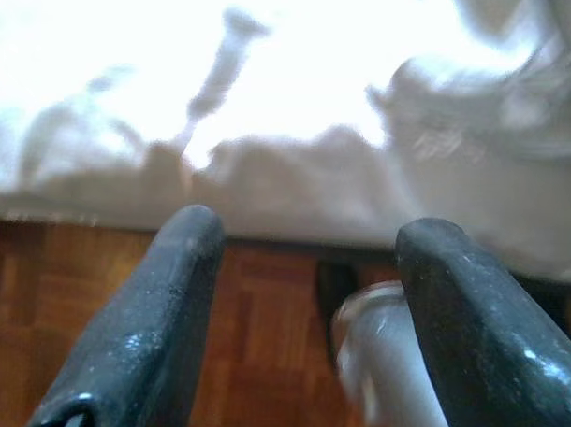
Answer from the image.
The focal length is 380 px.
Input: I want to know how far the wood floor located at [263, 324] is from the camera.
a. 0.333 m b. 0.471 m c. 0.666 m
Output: c.
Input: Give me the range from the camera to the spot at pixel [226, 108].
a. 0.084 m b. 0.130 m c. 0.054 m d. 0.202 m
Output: d.
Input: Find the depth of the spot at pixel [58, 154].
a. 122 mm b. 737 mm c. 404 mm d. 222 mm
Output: d.
